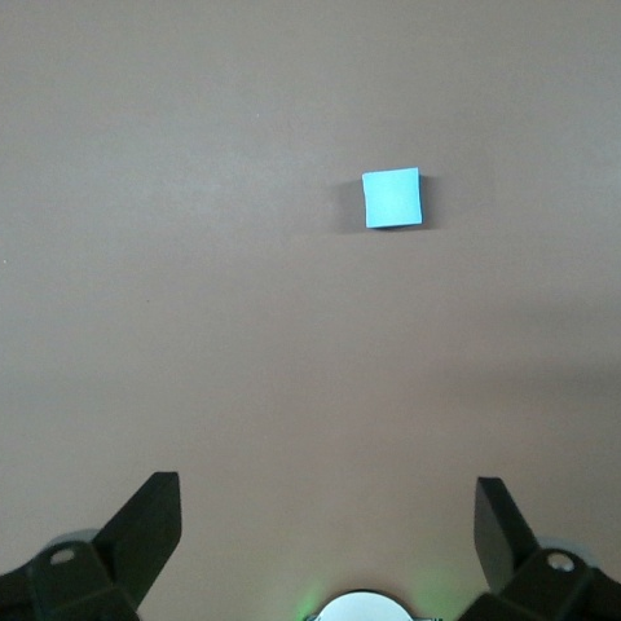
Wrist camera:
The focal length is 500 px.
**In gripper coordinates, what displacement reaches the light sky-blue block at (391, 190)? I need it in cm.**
4.4 centimeters right / 16.4 centimeters up / 39.6 centimeters forward

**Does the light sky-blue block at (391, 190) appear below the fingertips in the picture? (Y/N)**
N

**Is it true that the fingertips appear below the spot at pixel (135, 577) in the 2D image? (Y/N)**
N

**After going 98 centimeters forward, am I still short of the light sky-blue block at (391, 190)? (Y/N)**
N

